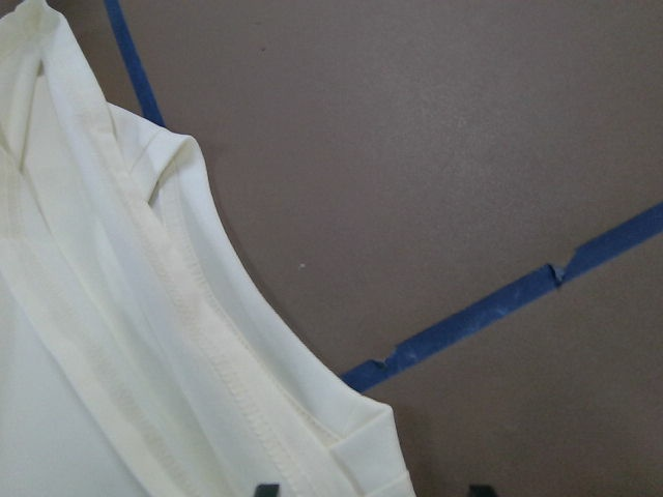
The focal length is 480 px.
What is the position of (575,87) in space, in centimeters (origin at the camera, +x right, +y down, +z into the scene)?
(10.7, -7.0, 21.1)

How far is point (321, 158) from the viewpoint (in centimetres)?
23.4

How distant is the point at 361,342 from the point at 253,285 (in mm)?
57

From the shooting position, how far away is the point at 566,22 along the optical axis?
0.224m

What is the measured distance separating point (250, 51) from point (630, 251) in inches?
8.51

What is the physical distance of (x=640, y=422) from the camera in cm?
15.8

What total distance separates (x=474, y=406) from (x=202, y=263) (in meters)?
0.136

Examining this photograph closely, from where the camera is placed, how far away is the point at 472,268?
0.194m

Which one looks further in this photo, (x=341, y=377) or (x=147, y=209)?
(x=147, y=209)

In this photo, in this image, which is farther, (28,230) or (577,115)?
(28,230)

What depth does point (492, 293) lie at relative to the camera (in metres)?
0.188

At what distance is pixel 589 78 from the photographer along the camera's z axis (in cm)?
21.1

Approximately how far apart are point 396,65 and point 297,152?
0.066 meters

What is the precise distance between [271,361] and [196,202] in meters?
0.094

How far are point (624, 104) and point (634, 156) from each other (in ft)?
0.085

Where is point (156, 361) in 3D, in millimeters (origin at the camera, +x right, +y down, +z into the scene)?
(-79, 52, 216)

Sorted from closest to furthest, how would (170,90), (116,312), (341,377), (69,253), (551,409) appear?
1. (551,409)
2. (341,377)
3. (116,312)
4. (69,253)
5. (170,90)

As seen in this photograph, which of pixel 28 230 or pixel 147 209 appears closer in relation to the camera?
pixel 147 209

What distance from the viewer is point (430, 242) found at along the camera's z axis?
0.203 meters

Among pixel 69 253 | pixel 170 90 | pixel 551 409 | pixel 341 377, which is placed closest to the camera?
pixel 551 409

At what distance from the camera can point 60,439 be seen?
8.47 inches

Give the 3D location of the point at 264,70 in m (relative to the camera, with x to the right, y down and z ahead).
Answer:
(-0.038, -0.097, 0.265)

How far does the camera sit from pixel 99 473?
20.4 centimetres
